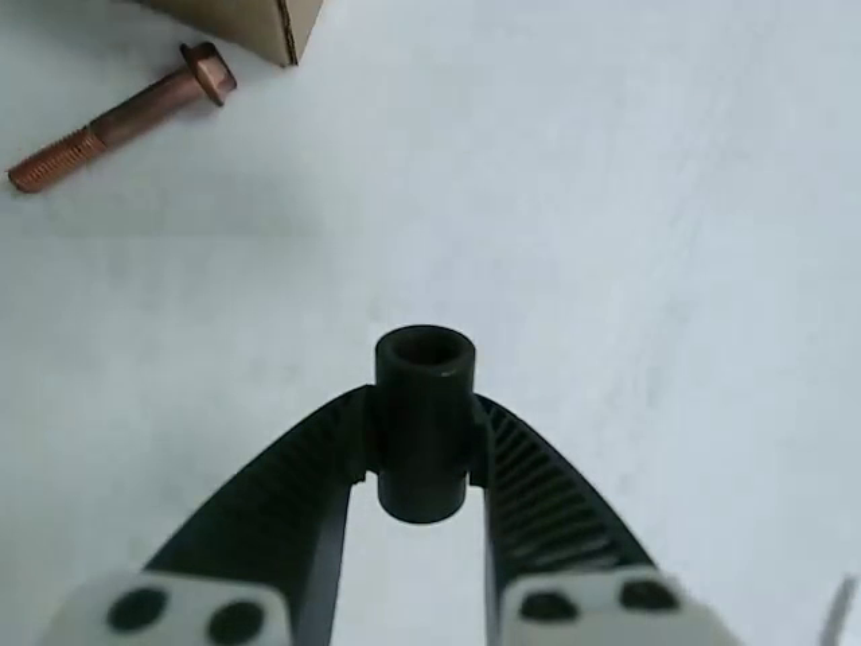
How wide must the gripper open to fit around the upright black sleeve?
22 millimeters.
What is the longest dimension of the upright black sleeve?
43 millimeters.
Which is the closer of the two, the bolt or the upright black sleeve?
The upright black sleeve.
